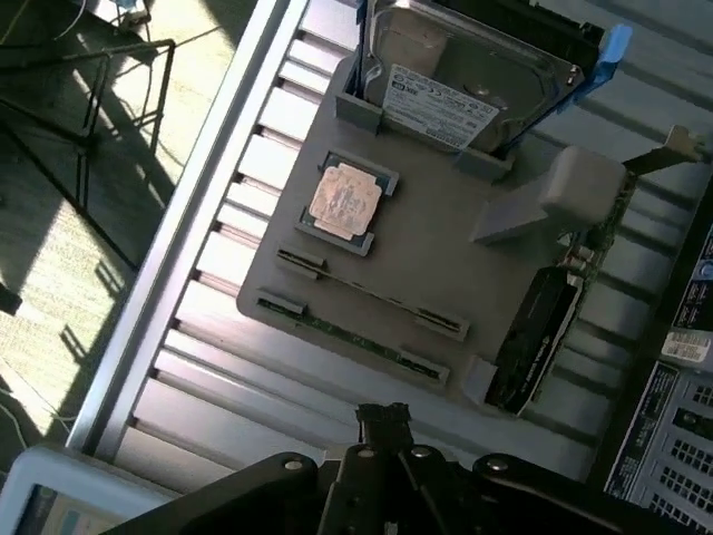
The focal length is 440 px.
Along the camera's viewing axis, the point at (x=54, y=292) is 45.2 inches out.
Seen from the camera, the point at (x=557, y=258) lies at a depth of 12.3 inches.
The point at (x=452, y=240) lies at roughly 12.8 inches from the camera.
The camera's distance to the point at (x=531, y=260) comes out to 12.9 inches.
